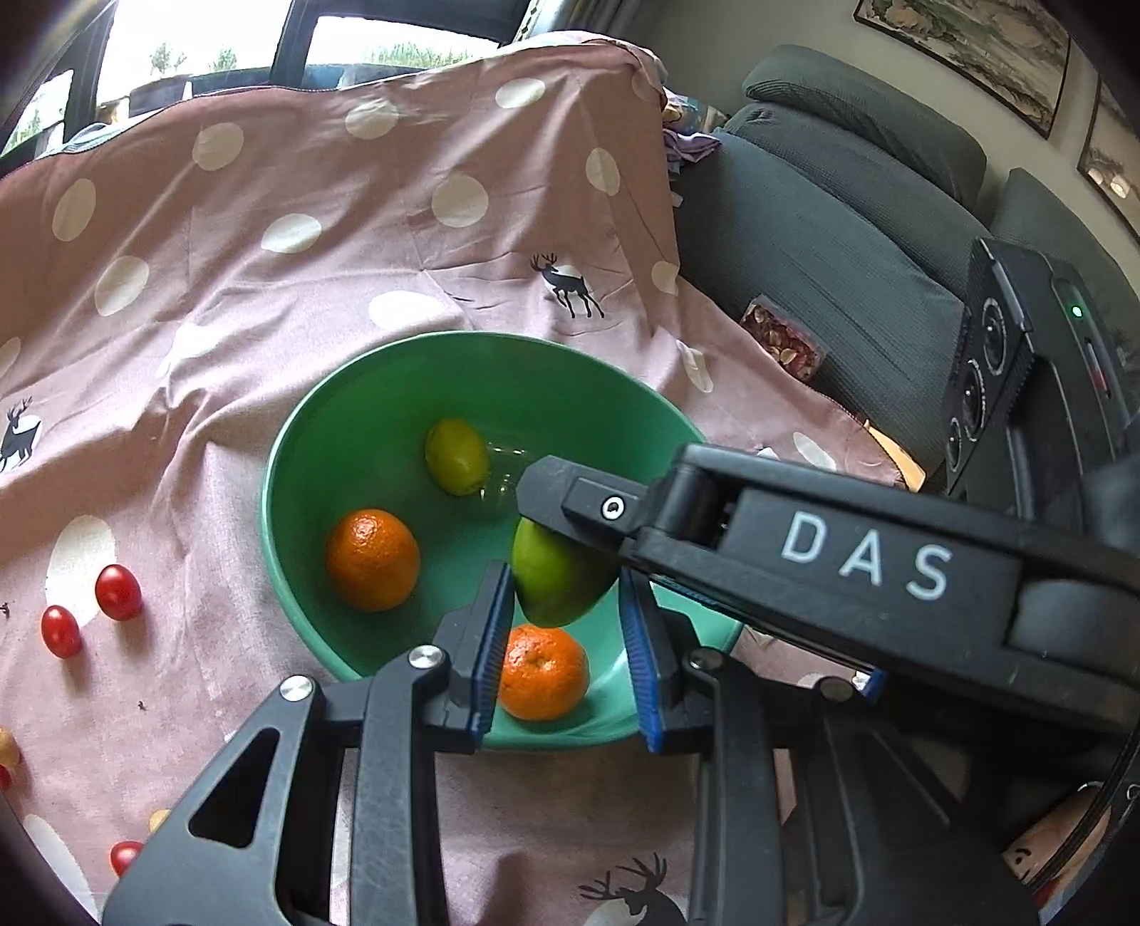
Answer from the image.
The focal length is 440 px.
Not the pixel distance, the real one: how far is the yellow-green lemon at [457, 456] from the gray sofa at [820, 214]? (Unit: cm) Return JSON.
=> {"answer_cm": 70.2}
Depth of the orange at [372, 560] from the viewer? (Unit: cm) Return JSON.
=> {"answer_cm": 16.1}
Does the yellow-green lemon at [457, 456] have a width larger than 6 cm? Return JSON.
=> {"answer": false}
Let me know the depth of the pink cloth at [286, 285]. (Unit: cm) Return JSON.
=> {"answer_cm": 31.7}
